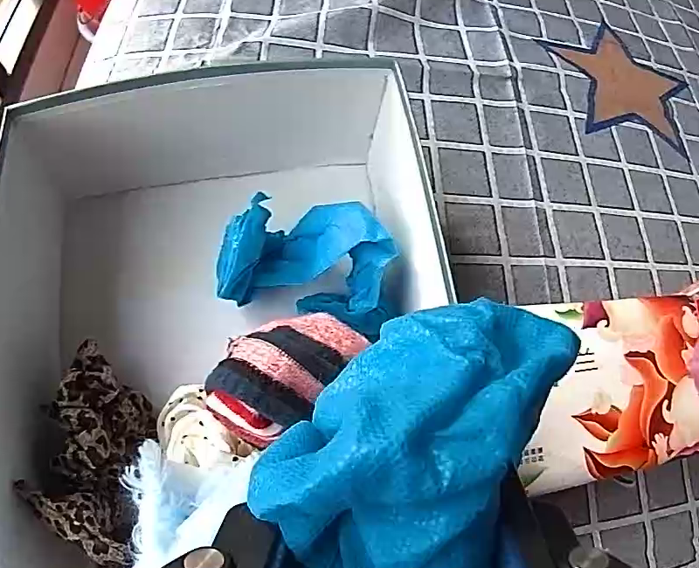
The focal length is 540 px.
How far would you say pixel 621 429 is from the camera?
0.754 ft

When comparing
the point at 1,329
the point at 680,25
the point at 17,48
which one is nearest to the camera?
the point at 1,329

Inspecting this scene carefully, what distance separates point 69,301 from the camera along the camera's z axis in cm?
28.9

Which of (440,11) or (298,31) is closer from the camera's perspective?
(298,31)

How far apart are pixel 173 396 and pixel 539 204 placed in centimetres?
26.0

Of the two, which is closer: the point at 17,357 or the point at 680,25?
the point at 17,357

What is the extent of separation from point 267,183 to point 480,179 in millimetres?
139

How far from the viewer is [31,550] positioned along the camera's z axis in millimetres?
185

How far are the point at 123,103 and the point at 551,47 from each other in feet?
1.134

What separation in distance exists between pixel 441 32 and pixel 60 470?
0.397 metres

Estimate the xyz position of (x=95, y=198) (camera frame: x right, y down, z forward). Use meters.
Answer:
(-0.162, -0.056, 0.313)

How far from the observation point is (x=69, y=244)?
0.301 m

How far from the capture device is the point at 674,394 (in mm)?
238

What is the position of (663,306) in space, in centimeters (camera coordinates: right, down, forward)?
(17.1, 1.0, 25.8)

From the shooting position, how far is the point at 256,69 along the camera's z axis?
24.5 centimetres

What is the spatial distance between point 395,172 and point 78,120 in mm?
169

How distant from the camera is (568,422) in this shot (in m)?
0.229

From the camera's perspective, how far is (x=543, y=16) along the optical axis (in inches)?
16.51

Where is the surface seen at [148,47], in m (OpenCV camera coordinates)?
(-0.155, -0.181, 0.362)

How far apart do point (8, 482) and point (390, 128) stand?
249 millimetres

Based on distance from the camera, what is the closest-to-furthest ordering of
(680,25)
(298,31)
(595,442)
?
(595,442)
(298,31)
(680,25)

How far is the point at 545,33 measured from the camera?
411 mm

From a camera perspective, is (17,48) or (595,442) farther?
(17,48)
